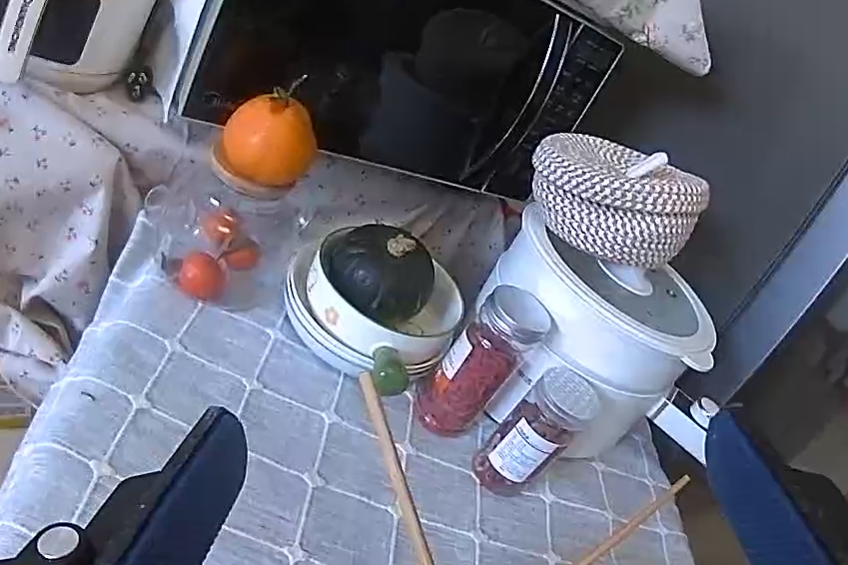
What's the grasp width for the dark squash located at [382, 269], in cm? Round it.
roughly 11 centimetres
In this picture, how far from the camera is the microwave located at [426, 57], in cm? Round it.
Approximately 61 centimetres.
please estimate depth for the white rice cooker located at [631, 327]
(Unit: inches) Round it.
20 inches.
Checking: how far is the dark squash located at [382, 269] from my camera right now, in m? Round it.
About 0.55 metres.
